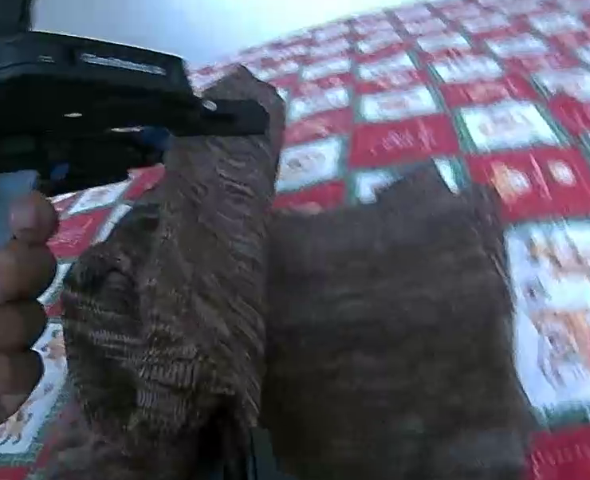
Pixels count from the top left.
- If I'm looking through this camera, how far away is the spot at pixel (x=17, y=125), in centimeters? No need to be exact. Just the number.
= 14
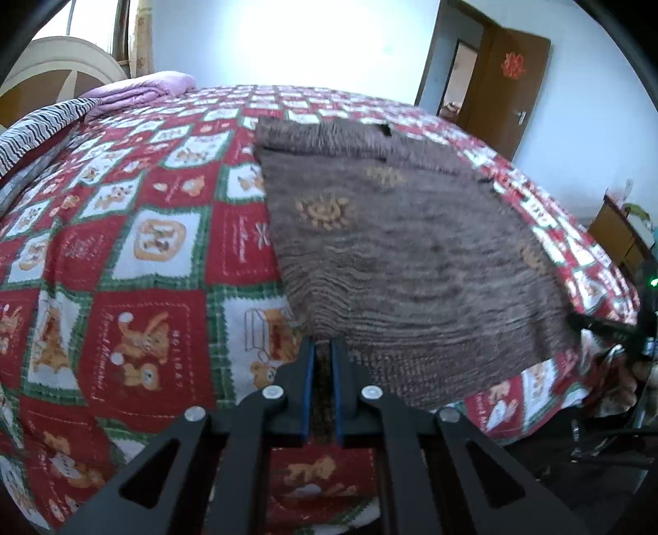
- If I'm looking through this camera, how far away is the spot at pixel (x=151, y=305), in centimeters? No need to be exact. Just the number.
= 14
